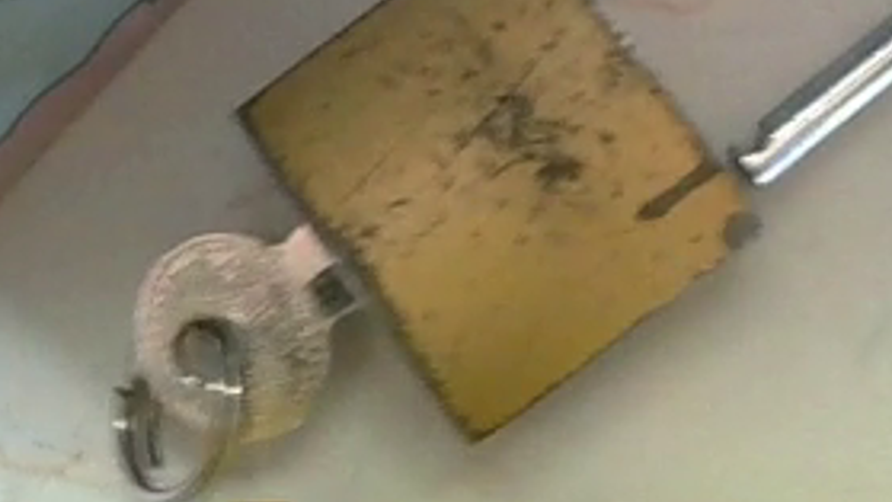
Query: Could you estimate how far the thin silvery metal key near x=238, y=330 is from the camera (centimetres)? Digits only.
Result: 9.4
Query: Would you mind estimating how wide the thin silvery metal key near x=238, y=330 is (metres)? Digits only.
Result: 0.015
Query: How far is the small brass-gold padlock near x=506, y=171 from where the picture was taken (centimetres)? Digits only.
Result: 8.7
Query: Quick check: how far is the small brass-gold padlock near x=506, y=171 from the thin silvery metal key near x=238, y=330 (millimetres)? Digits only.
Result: 24
